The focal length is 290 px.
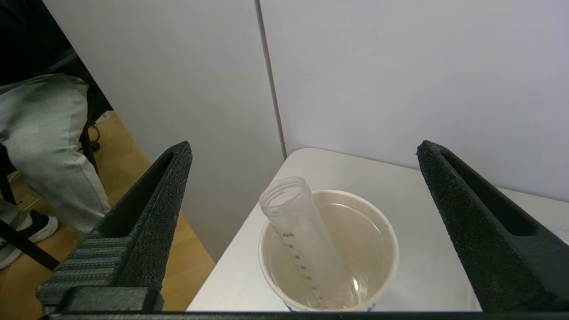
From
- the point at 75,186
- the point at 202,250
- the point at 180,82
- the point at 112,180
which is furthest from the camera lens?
the point at 112,180

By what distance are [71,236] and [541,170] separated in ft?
5.64

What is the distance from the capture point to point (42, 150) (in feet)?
2.88

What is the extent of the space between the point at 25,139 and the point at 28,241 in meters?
0.32

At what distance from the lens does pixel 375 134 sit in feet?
1.07

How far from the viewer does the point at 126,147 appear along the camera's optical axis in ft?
5.99

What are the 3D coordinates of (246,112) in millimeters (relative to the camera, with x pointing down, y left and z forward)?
(-66, 50, 415)

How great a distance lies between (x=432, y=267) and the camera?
24.4 cm

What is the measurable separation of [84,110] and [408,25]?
128.5 cm

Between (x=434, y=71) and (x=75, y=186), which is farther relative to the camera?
(x=75, y=186)

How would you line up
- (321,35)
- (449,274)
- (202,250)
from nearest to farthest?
(449,274) < (321,35) < (202,250)

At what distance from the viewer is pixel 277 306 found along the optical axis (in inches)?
9.37

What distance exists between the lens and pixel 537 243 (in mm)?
70

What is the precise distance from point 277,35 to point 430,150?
238mm

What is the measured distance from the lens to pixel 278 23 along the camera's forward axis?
293mm

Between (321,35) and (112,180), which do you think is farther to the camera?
(112,180)

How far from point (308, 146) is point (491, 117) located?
20.6 centimetres

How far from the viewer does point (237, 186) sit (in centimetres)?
58.9

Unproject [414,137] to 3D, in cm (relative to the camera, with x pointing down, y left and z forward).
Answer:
(-2.2, -14.1, 30.4)

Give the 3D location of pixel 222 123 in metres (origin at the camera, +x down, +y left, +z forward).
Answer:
(-0.055, 0.095, 0.467)

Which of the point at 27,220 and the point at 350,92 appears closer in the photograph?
the point at 350,92

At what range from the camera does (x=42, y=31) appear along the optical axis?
964 millimetres

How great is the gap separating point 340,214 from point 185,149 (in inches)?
4.84
